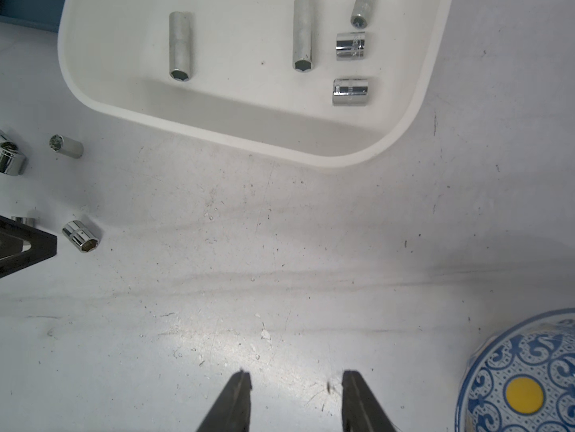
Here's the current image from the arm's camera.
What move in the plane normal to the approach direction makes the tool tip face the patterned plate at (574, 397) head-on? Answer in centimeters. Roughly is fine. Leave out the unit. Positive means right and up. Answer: [+18, -8]
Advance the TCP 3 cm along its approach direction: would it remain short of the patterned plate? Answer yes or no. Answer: Yes
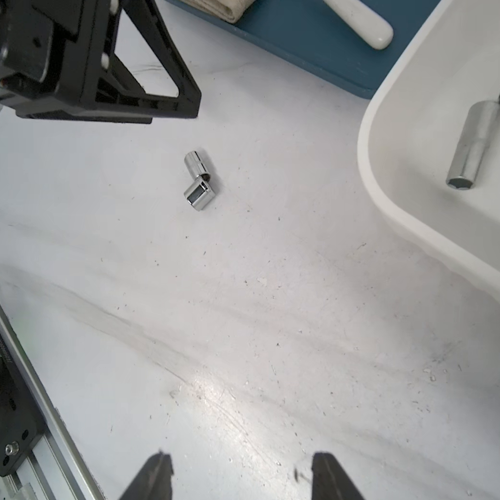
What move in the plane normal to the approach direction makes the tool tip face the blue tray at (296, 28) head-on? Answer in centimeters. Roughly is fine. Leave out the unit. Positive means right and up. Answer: [+4, +15]
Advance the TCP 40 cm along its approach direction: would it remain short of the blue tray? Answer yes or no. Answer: No
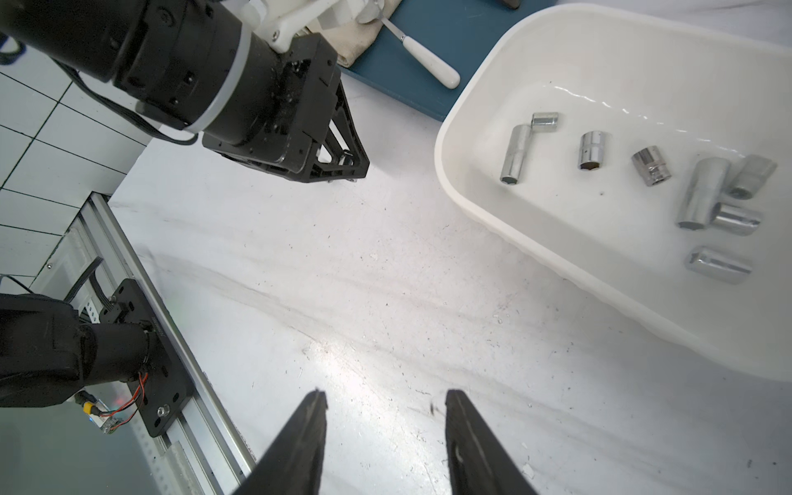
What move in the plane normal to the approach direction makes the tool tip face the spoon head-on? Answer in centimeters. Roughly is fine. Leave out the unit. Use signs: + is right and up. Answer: [+4, +12]
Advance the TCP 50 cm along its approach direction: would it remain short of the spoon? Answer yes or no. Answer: No
